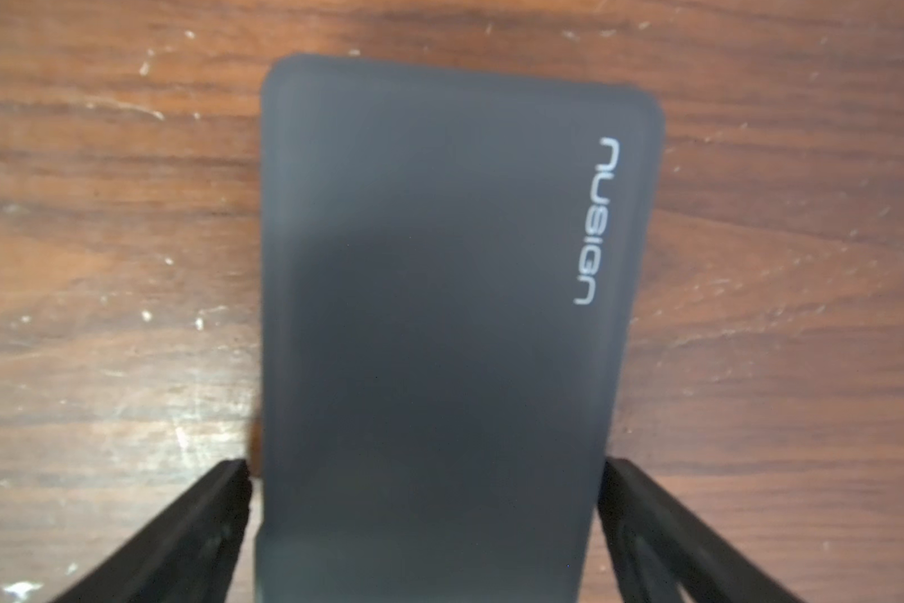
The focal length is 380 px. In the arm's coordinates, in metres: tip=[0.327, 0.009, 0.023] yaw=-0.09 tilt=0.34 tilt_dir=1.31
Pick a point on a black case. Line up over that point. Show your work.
Black case: at (404, 511)
Going straight down, the gripper lands at: (410, 483)
Gap right in the picture ≈ -0.003 m
Gap up in the picture ≈ 0.007 m (measured in the arm's xy plane; from this camera angle, the point appears below the landing spot)
Picture right, in the arm's axes = (cos(yaw), sin(yaw)) = (cos(-0.09), sin(-0.09)) = (0.996, -0.090)
Picture up, in the arm's axes = (-sin(yaw), cos(yaw)) = (0.090, 0.996)
Move = gap right · picture right + gap up · picture up = -0.003 · (0.996, -0.090) + 0.007 · (0.090, 0.996) = (-0.002, 0.007) m
Goal = tip + move = (0.327, 0.009) + (-0.002, 0.007) = (0.325, 0.016) m
Distance to move = √((-0.002)² + 0.007²) = 0.007 m
Lined up already (within 0.02 m)? 0.007 < 0.02, so yes
